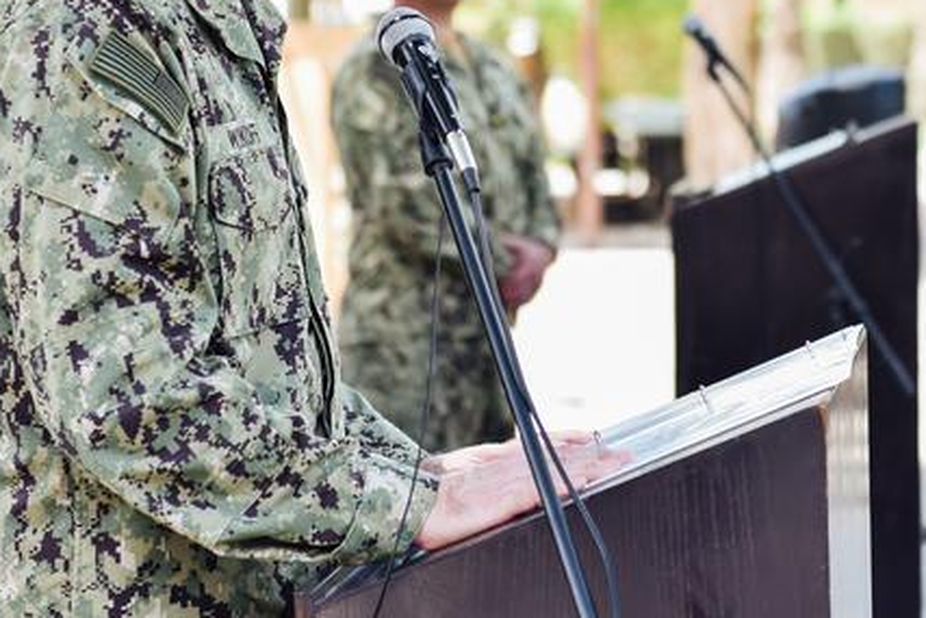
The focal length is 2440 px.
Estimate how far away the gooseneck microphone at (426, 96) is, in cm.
280.8
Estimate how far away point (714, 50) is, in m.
5.535
